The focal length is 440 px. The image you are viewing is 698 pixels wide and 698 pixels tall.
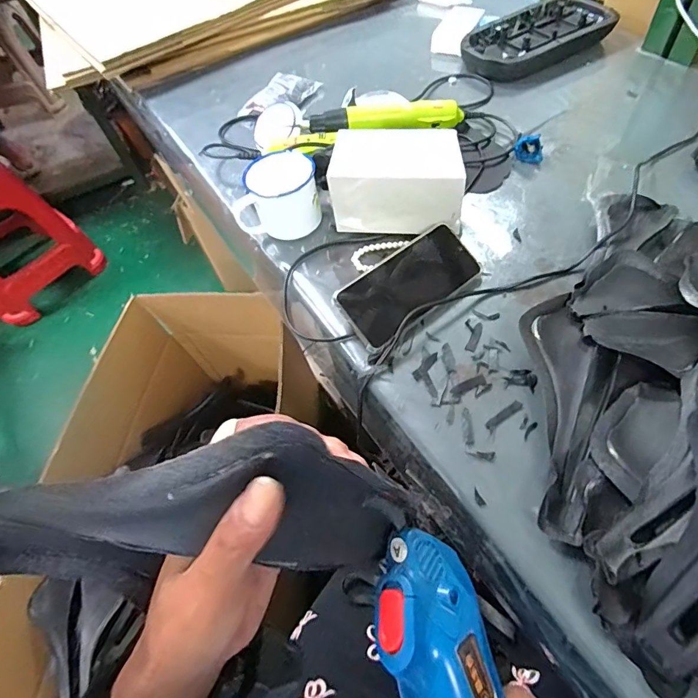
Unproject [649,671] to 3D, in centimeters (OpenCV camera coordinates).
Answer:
(18.5, 19.5, 28.0)

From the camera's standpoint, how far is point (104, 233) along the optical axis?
6.202 ft

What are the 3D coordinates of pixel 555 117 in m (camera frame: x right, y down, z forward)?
(0.333, -0.374, 0.653)

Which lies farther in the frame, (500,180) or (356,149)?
(500,180)

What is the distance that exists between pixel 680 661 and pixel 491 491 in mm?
151

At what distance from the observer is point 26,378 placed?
1.573 meters

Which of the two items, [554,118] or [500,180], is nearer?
[500,180]

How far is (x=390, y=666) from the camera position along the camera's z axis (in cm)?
19.9

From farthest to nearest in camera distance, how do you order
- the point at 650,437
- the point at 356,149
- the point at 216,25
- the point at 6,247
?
the point at 6,247, the point at 216,25, the point at 356,149, the point at 650,437

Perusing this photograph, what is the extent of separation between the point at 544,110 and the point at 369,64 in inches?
14.16

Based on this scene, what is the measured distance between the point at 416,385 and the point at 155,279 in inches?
59.35

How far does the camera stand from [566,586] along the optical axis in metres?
0.351

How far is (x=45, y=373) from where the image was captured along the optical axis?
1.585 metres

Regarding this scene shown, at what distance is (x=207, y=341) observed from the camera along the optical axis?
1.105 metres

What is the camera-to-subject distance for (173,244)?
178.6 centimetres

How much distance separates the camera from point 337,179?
19.40 inches

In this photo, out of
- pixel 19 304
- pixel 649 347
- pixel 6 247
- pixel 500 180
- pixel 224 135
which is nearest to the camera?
pixel 649 347

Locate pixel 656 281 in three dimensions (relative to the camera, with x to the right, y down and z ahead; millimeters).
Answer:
(324, -72, 438)

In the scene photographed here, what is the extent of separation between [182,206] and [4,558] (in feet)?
3.456

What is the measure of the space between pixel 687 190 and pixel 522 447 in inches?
17.56

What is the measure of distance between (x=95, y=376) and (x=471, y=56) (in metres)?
0.911

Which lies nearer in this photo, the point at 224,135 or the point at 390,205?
the point at 390,205

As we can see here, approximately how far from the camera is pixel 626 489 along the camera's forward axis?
33.1 cm
